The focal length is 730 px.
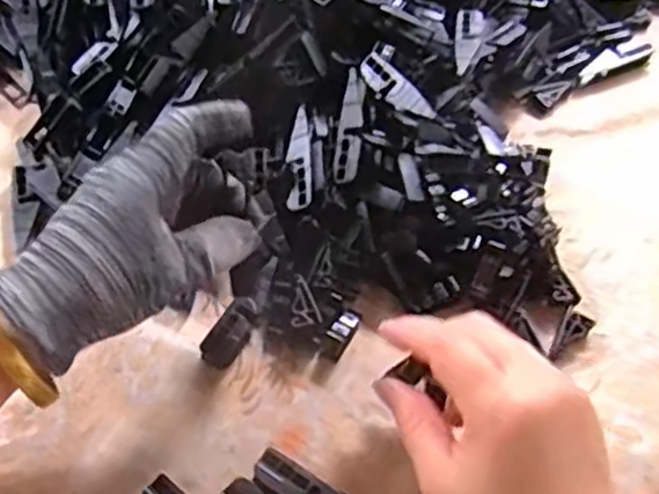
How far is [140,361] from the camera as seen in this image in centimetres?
36.2

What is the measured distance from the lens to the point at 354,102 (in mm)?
397

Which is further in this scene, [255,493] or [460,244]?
[460,244]

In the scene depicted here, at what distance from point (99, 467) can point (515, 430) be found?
0.613 ft

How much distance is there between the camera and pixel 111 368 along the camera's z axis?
0.359 meters

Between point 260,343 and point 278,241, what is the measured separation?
0.176ft

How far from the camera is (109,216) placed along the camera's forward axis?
0.282 metres

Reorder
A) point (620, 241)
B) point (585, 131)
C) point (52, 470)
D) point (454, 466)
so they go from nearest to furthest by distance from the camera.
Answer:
point (454, 466)
point (52, 470)
point (620, 241)
point (585, 131)

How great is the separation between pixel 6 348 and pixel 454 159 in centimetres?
24.5

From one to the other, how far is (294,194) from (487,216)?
102 mm

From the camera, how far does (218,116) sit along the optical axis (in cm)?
33.1

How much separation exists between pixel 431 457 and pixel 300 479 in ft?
0.200

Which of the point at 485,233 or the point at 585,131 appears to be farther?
the point at 585,131

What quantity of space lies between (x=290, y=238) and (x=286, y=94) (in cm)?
8.8

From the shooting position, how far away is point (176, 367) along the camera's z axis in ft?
1.189

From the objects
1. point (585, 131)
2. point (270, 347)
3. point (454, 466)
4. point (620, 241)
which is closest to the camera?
point (454, 466)

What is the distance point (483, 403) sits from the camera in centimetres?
27.9

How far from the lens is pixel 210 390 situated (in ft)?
1.172

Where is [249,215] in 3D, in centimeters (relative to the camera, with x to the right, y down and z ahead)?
(-3.8, -1.5, 34.2)

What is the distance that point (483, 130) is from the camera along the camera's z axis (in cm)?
45.0

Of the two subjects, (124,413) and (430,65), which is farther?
(430,65)

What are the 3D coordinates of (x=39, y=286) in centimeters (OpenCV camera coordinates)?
(-11.0, 1.5, 27.1)

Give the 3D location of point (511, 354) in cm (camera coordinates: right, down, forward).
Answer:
(7.3, 4.3, 29.8)
